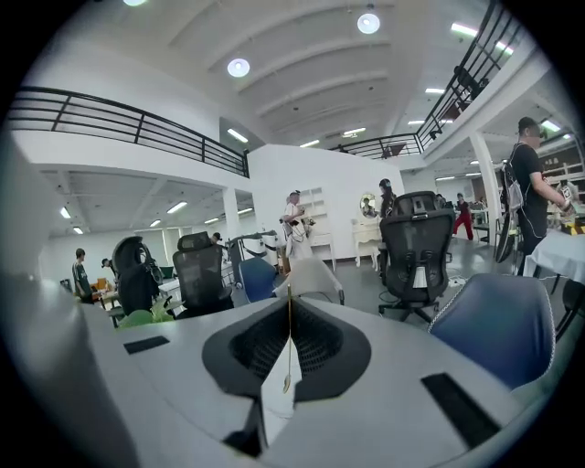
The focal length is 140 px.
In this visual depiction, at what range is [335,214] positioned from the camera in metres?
3.061

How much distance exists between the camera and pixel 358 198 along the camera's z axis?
2899 millimetres

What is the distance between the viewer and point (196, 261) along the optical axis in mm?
1122

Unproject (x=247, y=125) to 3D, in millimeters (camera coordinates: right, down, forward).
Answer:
(-1677, -3888, 4198)

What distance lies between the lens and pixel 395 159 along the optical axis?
3585mm

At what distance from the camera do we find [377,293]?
1.540m

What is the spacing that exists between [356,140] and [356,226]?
6194 mm

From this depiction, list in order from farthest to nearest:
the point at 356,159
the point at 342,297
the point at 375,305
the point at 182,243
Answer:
the point at 356,159
the point at 375,305
the point at 182,243
the point at 342,297

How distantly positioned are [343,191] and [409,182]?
333.0 cm

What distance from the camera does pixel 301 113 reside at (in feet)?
16.275

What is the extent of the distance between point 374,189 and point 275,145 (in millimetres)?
2838

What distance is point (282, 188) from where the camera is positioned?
137.23 inches

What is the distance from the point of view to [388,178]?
8.691ft

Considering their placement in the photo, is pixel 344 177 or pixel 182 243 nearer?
pixel 182 243

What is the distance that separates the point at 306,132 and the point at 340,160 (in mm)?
4773

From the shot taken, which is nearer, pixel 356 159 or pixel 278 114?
pixel 356 159

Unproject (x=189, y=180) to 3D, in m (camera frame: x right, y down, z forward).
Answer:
(-2.053, -1.011, 2.273)
